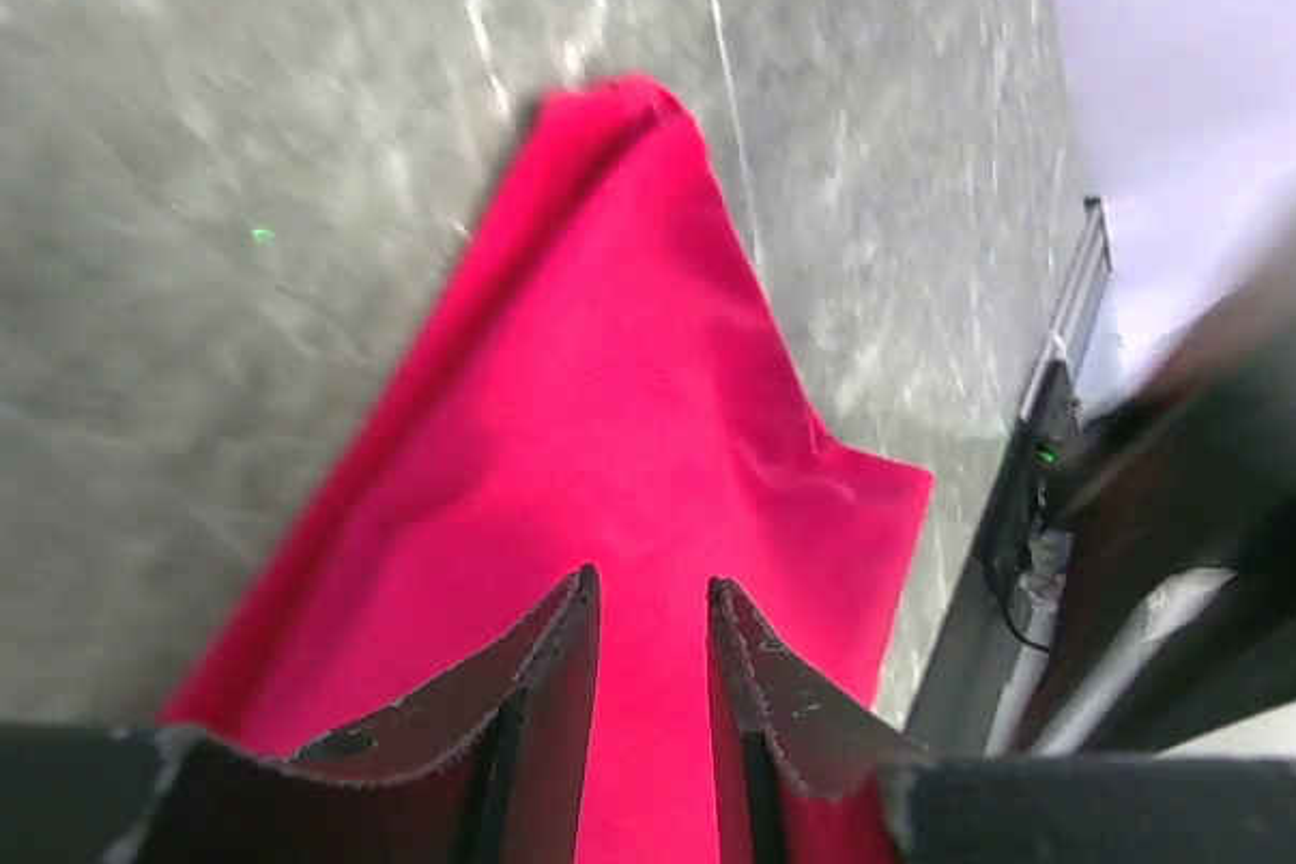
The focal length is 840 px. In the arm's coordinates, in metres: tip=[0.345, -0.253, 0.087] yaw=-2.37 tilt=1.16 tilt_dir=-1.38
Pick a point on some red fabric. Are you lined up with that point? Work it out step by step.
Red fabric: at (594, 402)
Spot straight below the gripper: (426, 566)
Error right in the image ≈ 0.051 m
Error up in the image ≈ 0.041 m
Image right, in the arm's axes = (cos(yaw), sin(yaw)) = (cos(-2.37), sin(-2.37)) = (-0.717, -0.697)
Image up, in the arm's axes = (-sin(yaw), cos(yaw)) = (0.697, -0.717)
Move = error right * image right + error up * image up = 0.051 * (-0.717, -0.697) + 0.041 * (0.697, -0.717) = (-0.008, -0.065) m
Goal = tip + move = (0.345, -0.253) + (-0.008, -0.065) = (0.337, -0.318) m
Distance to move = sqrt((-0.008)^2 + (-0.065)^2) = 0.065 m
Lined up (within 0.02 m)? 0.065 >= 0.02, so no
